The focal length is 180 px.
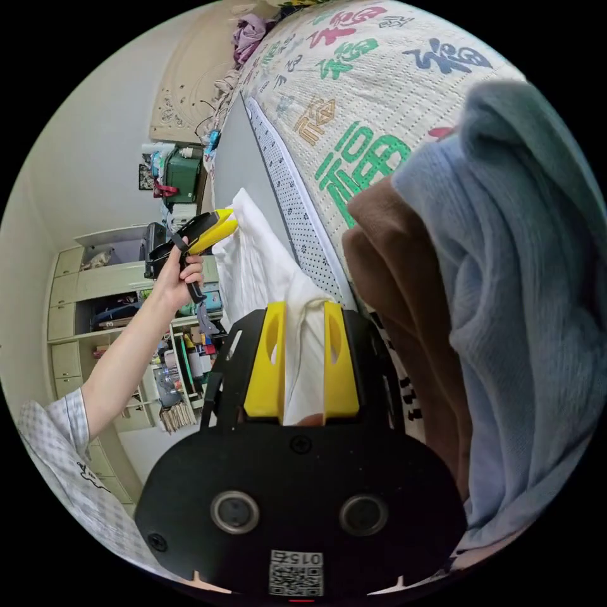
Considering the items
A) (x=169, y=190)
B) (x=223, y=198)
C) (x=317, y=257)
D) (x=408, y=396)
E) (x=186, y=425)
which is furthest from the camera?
(x=186, y=425)

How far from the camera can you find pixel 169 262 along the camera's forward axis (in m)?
0.24

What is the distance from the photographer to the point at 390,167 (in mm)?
106

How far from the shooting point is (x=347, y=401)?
0.204 feet

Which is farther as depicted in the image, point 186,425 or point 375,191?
point 186,425

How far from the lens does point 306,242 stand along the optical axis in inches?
7.83

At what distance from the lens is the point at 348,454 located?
41 millimetres

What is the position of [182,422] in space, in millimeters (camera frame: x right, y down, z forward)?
(-1423, 1315, 1531)

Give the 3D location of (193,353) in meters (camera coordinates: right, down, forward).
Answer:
(-1.444, 0.569, 2.019)

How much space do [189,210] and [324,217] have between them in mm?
1883

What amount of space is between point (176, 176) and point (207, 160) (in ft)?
1.39

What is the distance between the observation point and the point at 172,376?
161.4 centimetres

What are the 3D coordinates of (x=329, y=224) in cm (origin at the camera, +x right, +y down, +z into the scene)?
(2.6, -8.9, 17.3)

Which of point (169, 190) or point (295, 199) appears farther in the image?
point (169, 190)

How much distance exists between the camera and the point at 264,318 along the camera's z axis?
10.1 cm

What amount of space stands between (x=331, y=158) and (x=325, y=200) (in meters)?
0.05

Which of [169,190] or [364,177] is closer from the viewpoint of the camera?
[364,177]

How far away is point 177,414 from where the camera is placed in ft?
5.03

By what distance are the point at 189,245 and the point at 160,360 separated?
2343 millimetres

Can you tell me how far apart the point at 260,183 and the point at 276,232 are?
13.0cm

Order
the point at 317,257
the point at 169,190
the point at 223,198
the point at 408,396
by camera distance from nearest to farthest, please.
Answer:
the point at 408,396 → the point at 317,257 → the point at 223,198 → the point at 169,190

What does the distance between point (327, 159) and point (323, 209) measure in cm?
6.0

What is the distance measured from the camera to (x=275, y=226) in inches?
9.88
